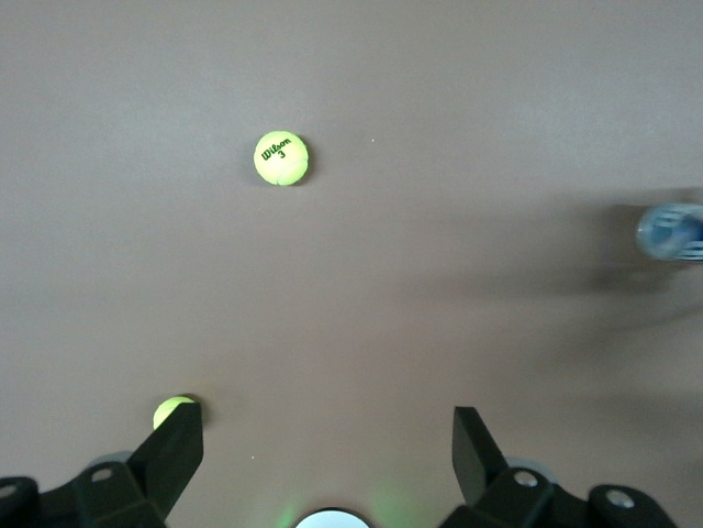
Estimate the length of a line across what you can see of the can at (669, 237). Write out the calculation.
True span ≈ 8.1 cm
Edge pixels: (669, 202), (669, 260)
Apparent span = 260 − 202 = 58 px
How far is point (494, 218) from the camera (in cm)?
59.9
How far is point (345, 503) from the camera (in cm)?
70.7
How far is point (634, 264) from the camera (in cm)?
61.1
